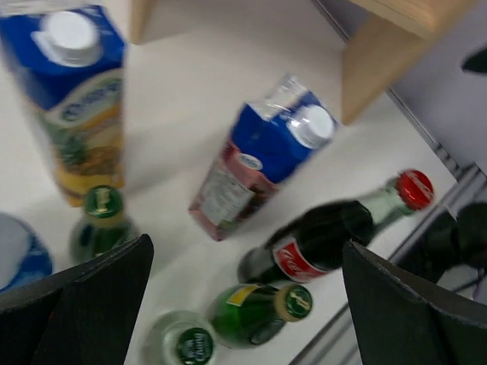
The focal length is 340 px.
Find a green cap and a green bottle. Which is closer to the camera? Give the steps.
Green cap: at (195, 342), depth ~ 23.6 cm
Green bottle: at (249, 314), depth ~ 30.3 cm
Comparison: 23.6 < 30.3
Answer: green cap
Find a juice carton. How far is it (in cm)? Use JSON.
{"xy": [61, 47], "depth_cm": 20.4}
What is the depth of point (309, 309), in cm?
26.0
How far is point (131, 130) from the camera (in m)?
0.461
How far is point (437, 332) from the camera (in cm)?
7.0
